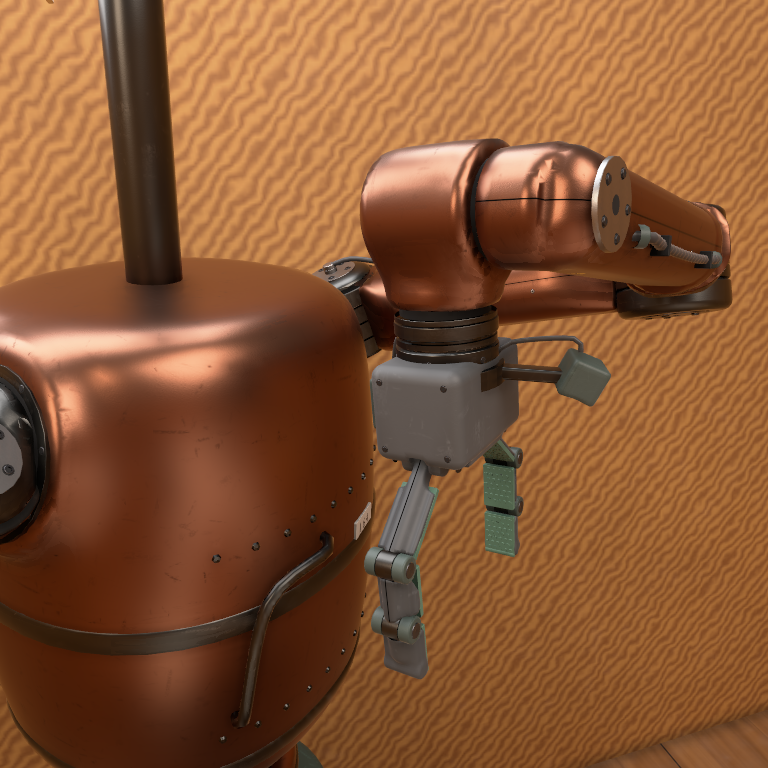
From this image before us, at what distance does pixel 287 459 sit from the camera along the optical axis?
21.52 inches

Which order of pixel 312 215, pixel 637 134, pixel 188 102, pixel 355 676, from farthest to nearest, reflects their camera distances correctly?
pixel 355 676 > pixel 637 134 > pixel 312 215 > pixel 188 102

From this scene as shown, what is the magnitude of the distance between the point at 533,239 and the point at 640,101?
3.401 ft

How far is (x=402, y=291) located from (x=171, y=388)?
0.199m

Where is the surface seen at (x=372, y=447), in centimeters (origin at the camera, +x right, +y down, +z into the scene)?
(-1.2, 6.6, 69.9)

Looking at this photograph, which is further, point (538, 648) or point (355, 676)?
point (538, 648)

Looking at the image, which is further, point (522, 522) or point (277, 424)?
point (522, 522)

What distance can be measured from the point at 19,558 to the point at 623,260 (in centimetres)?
47.1

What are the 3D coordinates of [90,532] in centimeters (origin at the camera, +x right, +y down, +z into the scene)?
(-21.6, 10.9, 49.3)

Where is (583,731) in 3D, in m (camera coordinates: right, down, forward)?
(0.459, 0.799, 1.541)

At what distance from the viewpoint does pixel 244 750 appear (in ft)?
2.039

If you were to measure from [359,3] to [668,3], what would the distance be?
54.7 cm

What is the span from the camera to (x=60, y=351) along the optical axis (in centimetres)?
48.2

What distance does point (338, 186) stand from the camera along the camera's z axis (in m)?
1.102

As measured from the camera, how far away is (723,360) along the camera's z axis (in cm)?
137.5

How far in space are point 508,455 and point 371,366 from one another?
71.9cm

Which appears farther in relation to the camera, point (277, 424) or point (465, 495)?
point (465, 495)

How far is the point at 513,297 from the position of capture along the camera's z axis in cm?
68.2

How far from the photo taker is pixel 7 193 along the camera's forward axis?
989mm

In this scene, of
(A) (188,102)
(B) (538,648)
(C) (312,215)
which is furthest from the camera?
(B) (538,648)

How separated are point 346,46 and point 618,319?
2.279ft

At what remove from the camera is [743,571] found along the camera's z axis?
5.041 feet

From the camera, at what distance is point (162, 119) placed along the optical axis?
580mm
